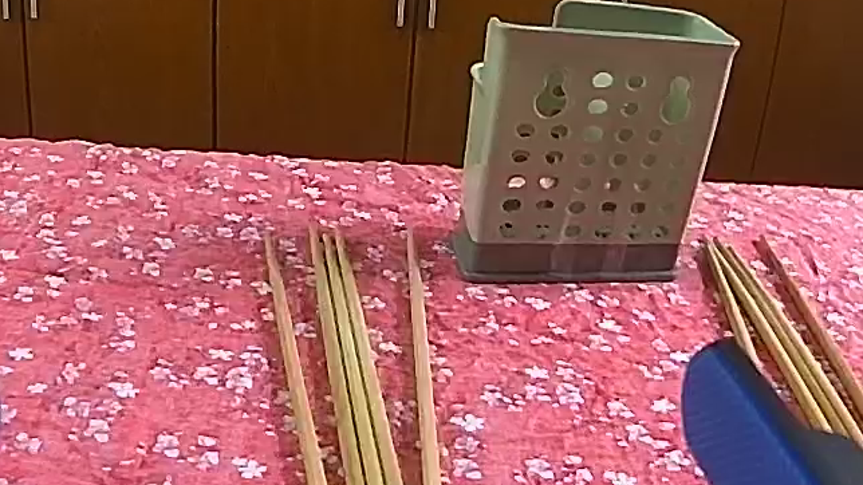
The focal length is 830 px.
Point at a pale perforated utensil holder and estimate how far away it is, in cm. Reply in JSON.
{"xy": [598, 106], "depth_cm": 38.9}
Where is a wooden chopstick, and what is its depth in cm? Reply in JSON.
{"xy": [284, 330], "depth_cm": 36.5}
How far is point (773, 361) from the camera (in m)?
0.35
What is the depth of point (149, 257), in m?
0.42
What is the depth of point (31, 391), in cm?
31.2
